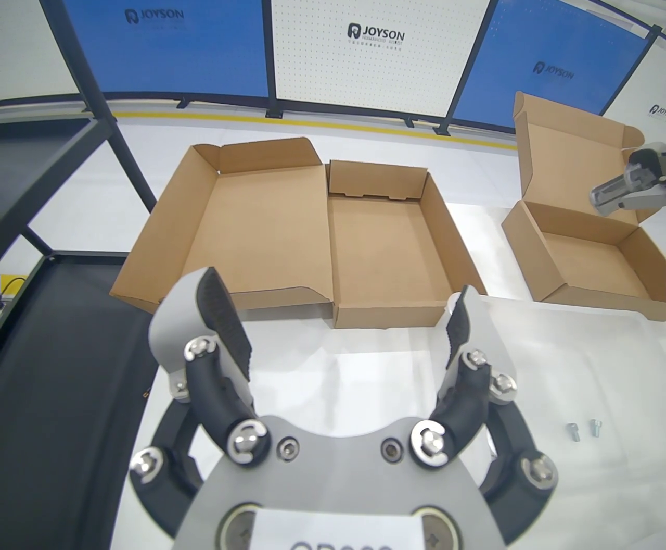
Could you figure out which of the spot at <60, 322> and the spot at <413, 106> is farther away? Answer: From the camera's viewpoint, the farther of the spot at <60, 322> and the spot at <413, 106> is the spot at <413, 106>.
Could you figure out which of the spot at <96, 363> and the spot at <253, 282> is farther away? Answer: From the camera's viewpoint, the farther of the spot at <96, 363> and the spot at <253, 282> is the spot at <96, 363>.
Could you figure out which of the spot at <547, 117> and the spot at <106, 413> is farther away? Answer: From the camera's viewpoint, the farther of the spot at <547, 117> and the spot at <106, 413> is the spot at <547, 117>.
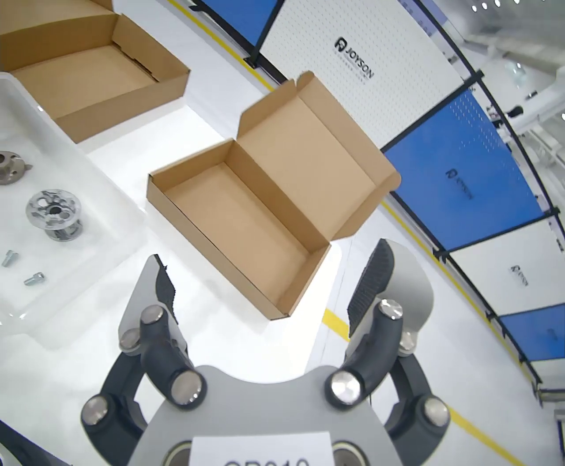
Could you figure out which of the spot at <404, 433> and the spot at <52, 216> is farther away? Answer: From the camera's viewpoint, the farther of the spot at <404, 433> and the spot at <52, 216> is the spot at <52, 216>.
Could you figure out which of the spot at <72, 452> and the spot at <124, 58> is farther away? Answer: From the camera's viewpoint, the farther of the spot at <72, 452> and the spot at <124, 58> is the spot at <124, 58>.
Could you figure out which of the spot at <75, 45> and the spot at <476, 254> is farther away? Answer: From the camera's viewpoint, the farther of the spot at <75, 45> and the spot at <476, 254> is the spot at <476, 254>.
